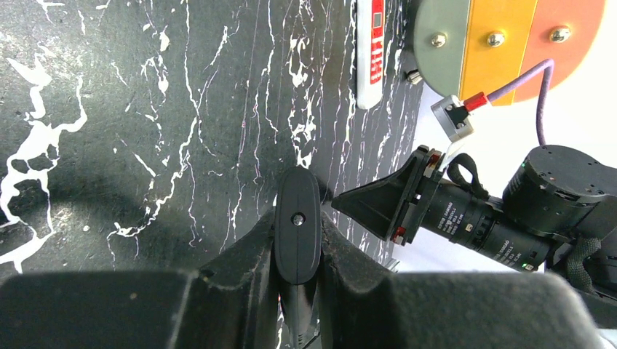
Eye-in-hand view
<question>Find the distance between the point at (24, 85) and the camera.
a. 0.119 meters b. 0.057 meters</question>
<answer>a</answer>
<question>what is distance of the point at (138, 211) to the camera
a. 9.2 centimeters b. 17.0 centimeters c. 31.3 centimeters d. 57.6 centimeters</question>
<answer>b</answer>
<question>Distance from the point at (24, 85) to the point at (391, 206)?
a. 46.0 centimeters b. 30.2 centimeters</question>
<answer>b</answer>
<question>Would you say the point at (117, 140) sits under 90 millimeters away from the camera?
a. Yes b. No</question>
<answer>b</answer>
